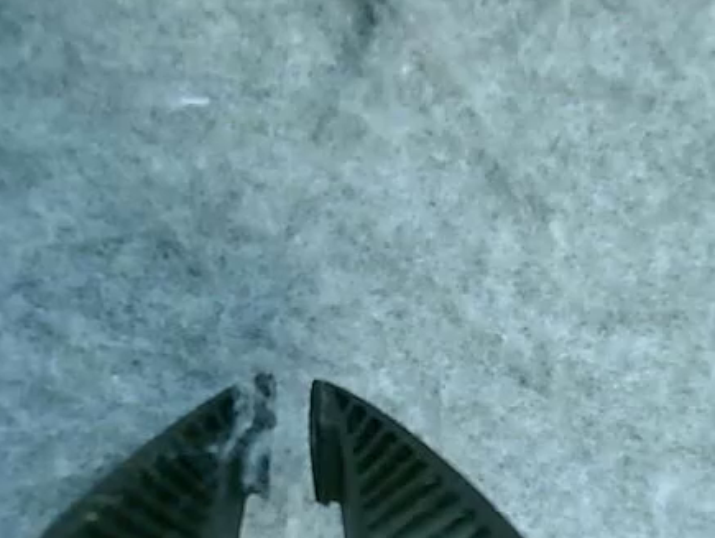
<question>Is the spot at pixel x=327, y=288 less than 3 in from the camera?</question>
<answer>no</answer>
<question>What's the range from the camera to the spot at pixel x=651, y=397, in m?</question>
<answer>roughly 0.143 m</answer>
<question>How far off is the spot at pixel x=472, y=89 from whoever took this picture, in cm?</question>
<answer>roughly 14.0 cm</answer>
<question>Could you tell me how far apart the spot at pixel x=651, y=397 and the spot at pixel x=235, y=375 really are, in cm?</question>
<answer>roughly 7.9 cm</answer>
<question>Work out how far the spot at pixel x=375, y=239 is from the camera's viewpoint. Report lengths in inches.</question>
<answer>roughly 5.3 in</answer>
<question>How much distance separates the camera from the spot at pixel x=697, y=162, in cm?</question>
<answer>roughly 14.7 cm</answer>
